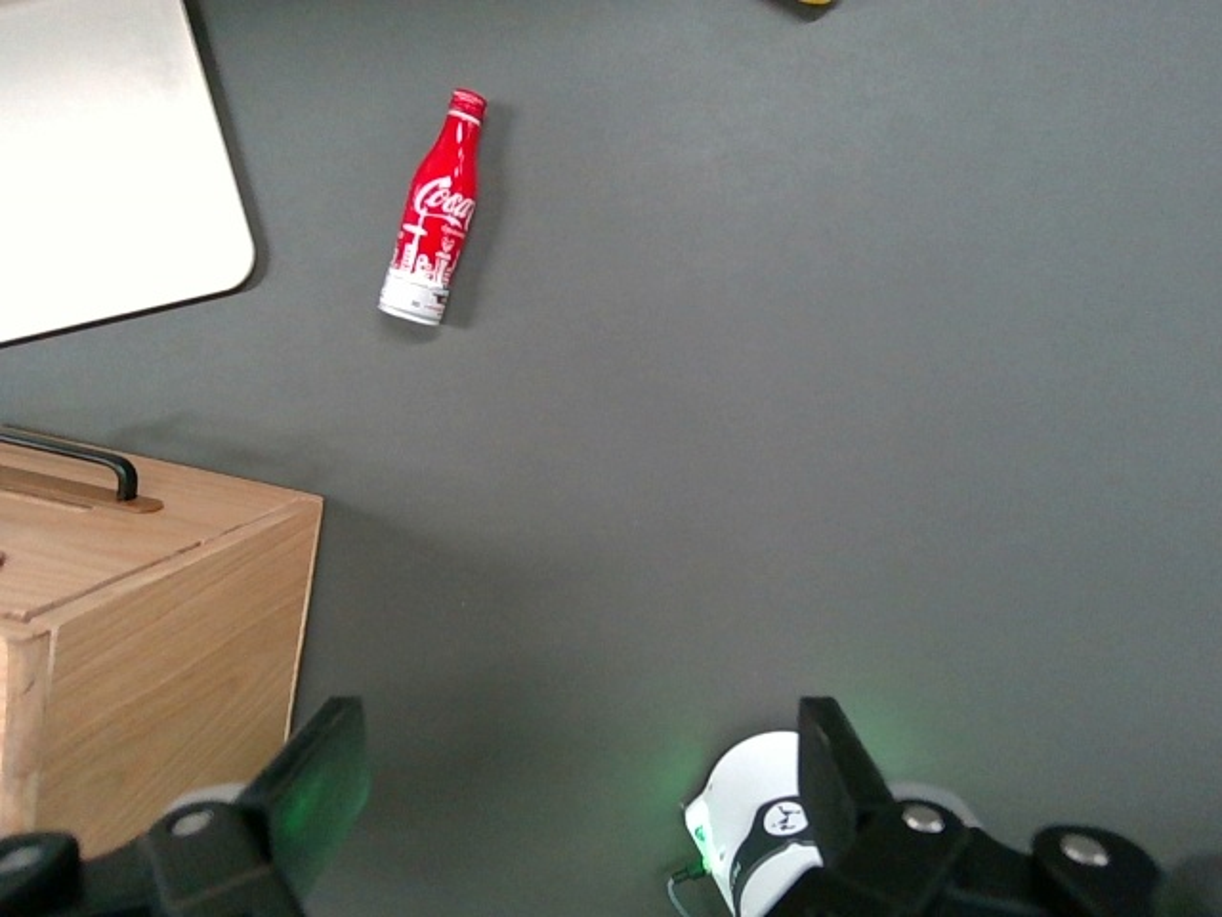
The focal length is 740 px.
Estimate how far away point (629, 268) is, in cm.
63.5
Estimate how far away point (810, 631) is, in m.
0.684
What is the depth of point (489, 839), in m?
0.723
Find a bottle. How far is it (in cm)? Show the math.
Pixel: (440, 209)
Edges: (409, 317), (470, 92)
Apparent size = sqrt((470 - 409)^2 + (317 - 92)^2) = 233 px
True size ≈ 18.6 cm
Depth = focal length * true size / apparent size = 740 * 18.6 / 233 = 59.1 cm
